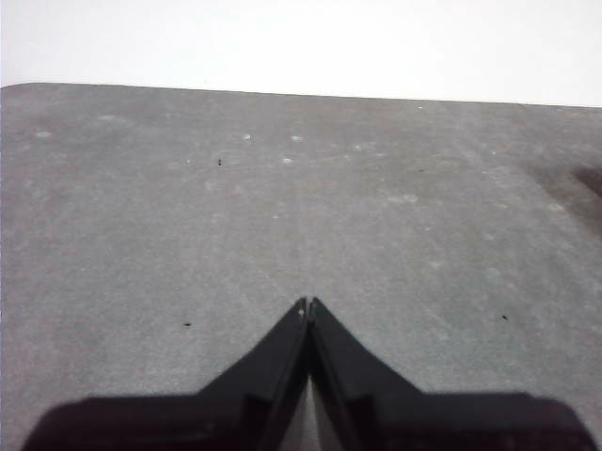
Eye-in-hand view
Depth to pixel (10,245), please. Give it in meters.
Somewhere near 0.328 m.

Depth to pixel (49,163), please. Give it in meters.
Somewhere near 0.447 m.

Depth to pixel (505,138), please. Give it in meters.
Somewhere near 0.615 m.

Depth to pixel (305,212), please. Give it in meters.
Somewhere near 0.403 m.

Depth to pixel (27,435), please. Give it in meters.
Somewhere near 0.206 m.

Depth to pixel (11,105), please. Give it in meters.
Somewhere near 0.578 m.

